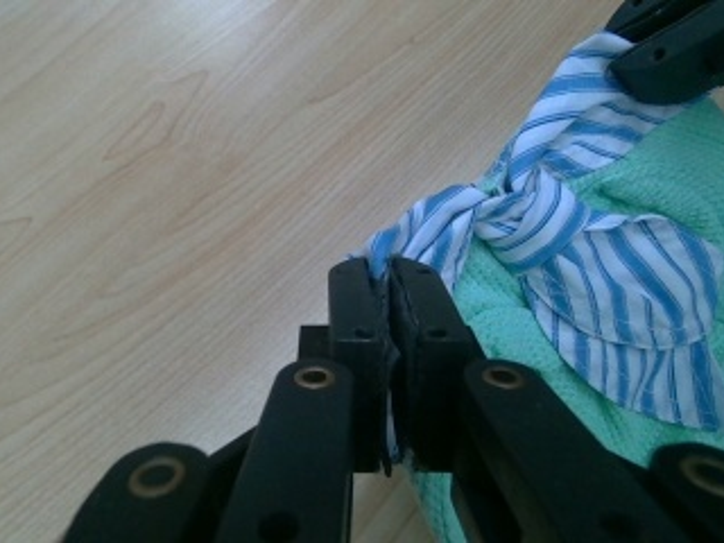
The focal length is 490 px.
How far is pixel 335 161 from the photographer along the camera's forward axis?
0.197m

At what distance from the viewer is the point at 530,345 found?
0.411 ft

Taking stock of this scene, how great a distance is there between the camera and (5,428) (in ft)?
0.504

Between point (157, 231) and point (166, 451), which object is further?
point (157, 231)

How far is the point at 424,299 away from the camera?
85 mm

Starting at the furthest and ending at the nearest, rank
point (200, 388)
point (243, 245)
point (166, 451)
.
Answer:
point (243, 245) > point (200, 388) > point (166, 451)

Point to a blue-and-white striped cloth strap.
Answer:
(573, 227)

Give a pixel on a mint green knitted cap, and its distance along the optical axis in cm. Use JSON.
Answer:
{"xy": [641, 193], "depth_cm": 13.7}

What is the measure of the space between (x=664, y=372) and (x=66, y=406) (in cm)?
17.7

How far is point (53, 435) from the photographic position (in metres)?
0.154

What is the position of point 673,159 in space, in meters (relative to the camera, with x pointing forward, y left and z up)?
(0.138, -0.084, 0.030)

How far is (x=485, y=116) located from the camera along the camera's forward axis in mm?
208

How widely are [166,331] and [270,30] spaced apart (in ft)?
0.479

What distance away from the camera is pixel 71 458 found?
15.1 centimetres

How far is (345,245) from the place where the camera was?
0.602 feet

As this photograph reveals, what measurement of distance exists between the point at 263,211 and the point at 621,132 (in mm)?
120

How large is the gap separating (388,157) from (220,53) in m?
0.093

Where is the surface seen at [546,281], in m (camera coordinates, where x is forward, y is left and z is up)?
(0.124, -0.045, -0.002)

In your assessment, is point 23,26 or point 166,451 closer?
point 166,451
